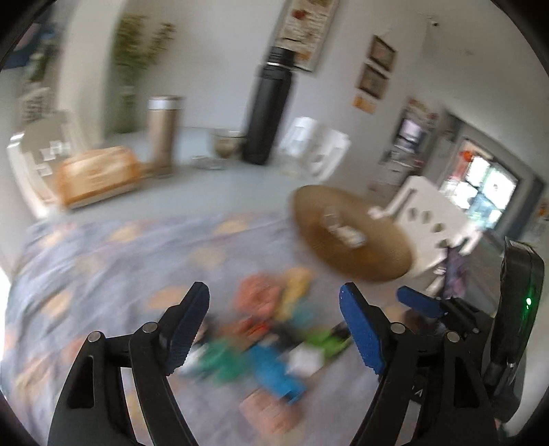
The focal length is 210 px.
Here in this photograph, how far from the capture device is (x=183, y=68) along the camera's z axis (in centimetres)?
65.2

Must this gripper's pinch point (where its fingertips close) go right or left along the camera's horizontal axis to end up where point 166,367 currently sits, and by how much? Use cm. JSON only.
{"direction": "left", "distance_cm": 3.4}

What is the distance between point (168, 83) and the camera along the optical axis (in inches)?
26.44

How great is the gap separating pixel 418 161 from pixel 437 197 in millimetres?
4429

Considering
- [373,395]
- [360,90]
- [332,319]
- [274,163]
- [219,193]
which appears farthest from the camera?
[360,90]

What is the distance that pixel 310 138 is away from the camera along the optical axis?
88.9 centimetres

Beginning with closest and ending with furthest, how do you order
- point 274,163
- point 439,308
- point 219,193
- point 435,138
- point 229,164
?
point 439,308
point 219,193
point 229,164
point 274,163
point 435,138

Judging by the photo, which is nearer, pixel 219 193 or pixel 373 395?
pixel 373 395

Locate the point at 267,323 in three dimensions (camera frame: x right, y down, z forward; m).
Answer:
(-0.005, 0.107, 0.223)

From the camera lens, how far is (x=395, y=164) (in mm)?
3542

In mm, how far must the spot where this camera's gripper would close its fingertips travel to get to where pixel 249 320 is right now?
123

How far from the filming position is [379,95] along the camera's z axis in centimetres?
111.5

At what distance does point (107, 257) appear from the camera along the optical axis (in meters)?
0.24

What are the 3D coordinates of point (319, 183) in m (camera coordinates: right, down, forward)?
(0.158, -0.152, 0.677)

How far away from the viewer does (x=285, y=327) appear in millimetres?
218

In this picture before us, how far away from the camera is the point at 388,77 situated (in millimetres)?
1025

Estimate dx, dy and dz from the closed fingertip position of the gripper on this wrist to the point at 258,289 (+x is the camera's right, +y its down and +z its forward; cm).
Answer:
(-1.6, 4.3, 13.2)

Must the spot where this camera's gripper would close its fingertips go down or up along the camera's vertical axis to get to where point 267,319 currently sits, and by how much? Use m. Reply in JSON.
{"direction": "down", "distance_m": 0.072}

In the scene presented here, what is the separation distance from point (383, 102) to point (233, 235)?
4.930 feet

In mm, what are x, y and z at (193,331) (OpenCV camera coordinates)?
(-34, 44, 79)

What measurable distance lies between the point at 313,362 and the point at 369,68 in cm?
150.9

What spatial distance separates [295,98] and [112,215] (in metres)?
1.04

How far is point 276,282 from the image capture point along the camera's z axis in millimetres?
303

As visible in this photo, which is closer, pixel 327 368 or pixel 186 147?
pixel 327 368

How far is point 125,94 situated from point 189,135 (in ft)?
1.18

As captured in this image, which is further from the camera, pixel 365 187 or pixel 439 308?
pixel 365 187

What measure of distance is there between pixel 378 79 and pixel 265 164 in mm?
1144
